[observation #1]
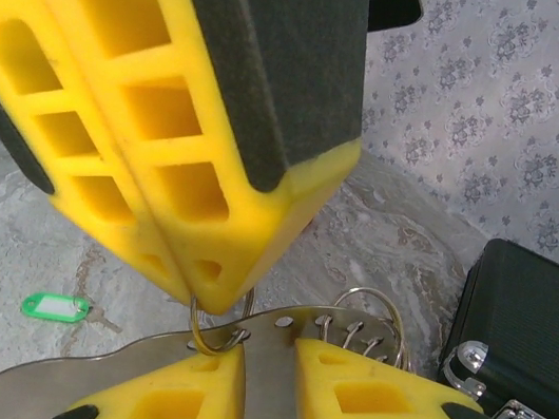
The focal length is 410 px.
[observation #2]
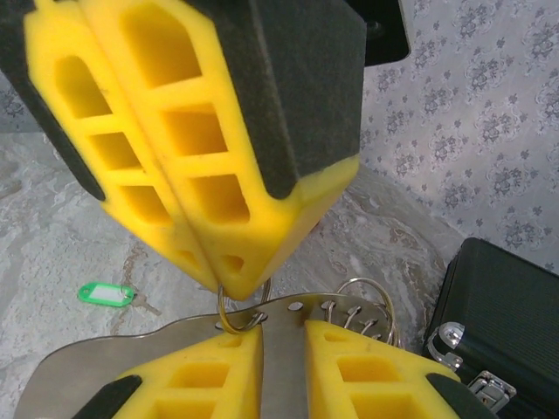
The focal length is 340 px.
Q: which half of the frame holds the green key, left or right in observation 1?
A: left
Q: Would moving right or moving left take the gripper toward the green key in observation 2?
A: left
